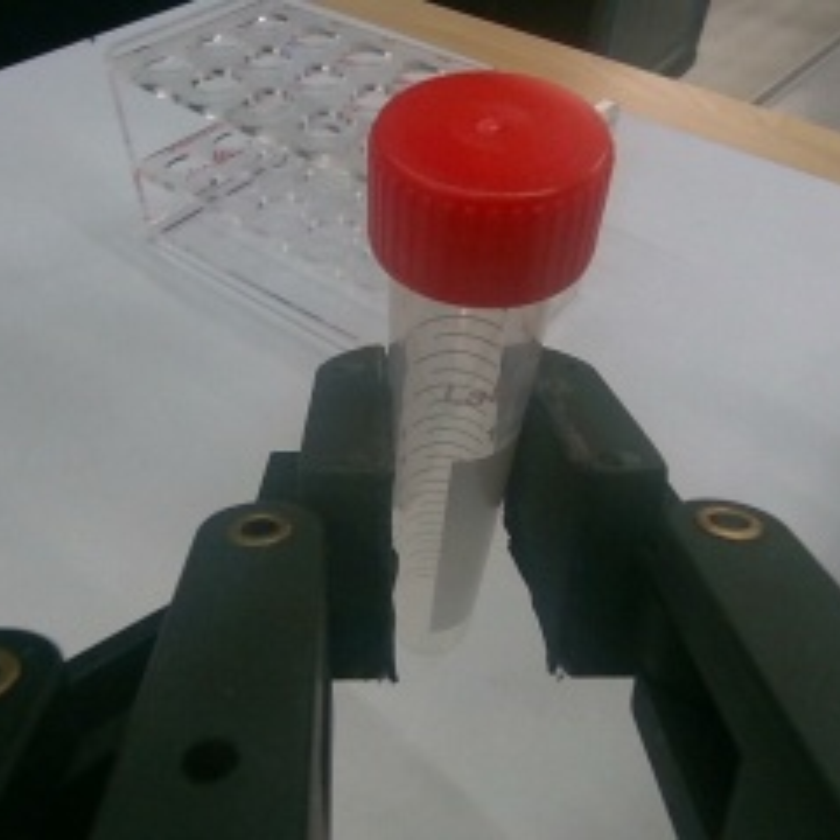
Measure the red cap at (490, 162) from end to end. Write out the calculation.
Real span ≈ 2.0 cm
Endpoints: (490, 71), (490, 306)
Span in the image = 306 − 71 = 235 px
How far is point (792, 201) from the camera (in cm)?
33.3
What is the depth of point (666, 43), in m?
1.702
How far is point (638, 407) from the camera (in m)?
0.248
